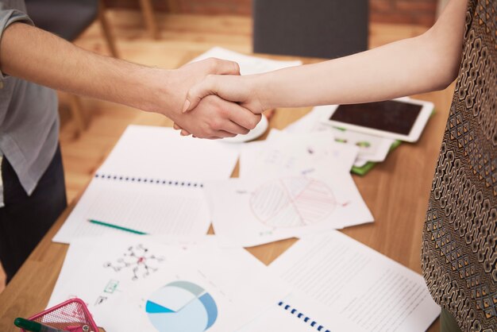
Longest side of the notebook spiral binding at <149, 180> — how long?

Around 0.20 meters

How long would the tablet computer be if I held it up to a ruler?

Around 0.21 meters

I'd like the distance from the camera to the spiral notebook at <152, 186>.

Around 1.54 meters

